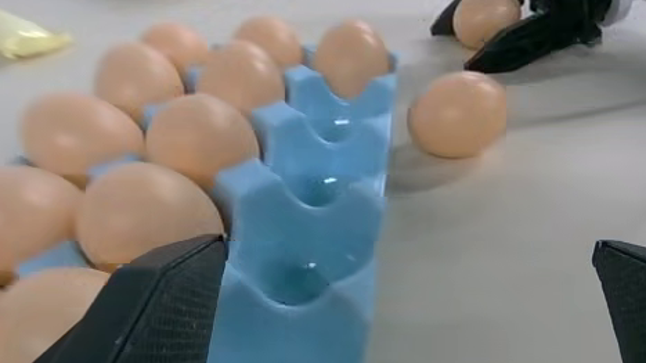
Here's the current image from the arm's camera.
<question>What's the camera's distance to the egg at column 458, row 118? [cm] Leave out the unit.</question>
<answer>26.2</answer>
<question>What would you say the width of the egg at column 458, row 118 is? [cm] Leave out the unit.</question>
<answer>4.8</answer>
